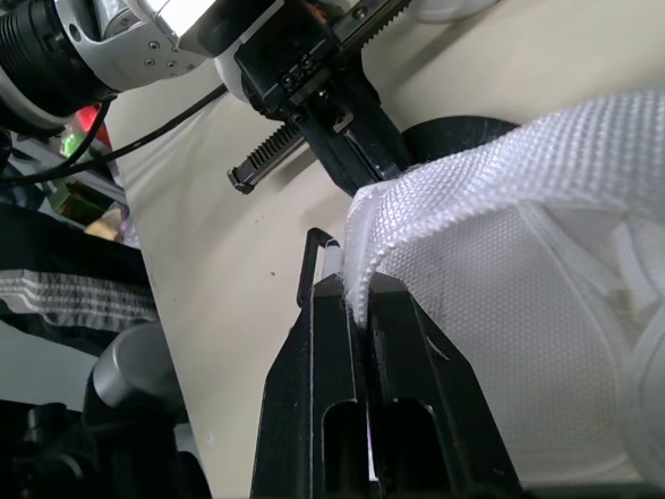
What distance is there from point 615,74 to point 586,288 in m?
0.117

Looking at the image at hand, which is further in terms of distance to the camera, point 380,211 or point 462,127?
point 462,127

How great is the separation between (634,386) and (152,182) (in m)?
0.300

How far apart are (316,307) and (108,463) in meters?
0.304

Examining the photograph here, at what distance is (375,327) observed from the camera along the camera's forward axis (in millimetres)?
72

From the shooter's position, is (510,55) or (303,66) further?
(510,55)

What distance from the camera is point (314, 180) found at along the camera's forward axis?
0.245 metres

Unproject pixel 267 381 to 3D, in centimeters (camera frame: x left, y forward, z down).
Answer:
(1.0, 6.8, 2.0)

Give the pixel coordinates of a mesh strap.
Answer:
[494,204]

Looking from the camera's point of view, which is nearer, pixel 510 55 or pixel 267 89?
pixel 267 89

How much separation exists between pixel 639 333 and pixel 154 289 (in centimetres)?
24.9

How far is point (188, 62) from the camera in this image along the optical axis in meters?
0.238

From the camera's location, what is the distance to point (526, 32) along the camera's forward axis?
0.703 ft

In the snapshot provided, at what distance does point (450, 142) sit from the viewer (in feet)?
0.662

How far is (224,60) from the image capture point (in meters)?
0.178

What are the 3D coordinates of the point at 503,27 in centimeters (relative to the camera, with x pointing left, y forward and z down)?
(-8.5, 22.1, -11.0)

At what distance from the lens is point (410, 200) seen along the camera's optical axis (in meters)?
0.081

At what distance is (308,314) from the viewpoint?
7.6 centimetres
